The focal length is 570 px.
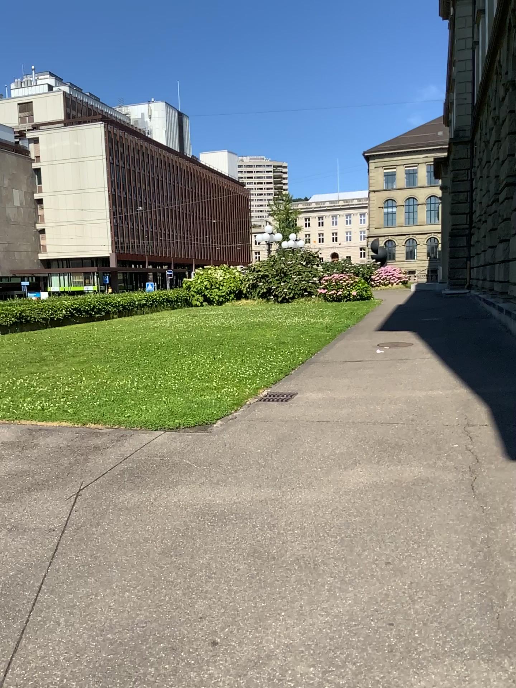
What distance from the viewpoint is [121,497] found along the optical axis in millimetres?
3873

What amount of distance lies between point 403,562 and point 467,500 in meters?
0.90

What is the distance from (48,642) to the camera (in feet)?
7.65

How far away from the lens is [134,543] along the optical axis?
3.19 metres

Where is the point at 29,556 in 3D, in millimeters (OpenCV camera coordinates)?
(-1232, 1192, 3096)

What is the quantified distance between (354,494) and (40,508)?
2.03 meters

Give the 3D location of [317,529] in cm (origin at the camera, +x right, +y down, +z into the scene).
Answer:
(34, 110, 326)

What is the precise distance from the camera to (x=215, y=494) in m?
3.88

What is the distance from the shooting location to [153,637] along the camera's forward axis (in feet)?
7.62

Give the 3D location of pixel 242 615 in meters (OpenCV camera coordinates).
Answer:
(-0.06, 1.19, 2.44)

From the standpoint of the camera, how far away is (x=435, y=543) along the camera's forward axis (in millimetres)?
3016

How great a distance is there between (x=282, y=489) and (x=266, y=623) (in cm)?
157

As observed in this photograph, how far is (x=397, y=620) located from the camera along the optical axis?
2.36 metres

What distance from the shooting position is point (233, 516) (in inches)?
137

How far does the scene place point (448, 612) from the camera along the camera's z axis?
2.40 m
